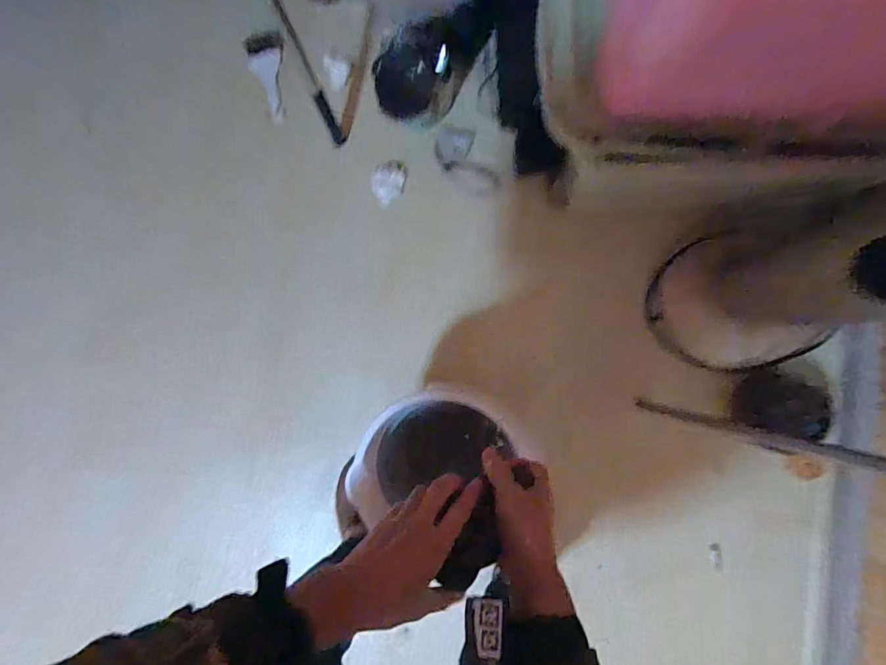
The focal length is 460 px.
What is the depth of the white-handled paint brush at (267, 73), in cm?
95.9
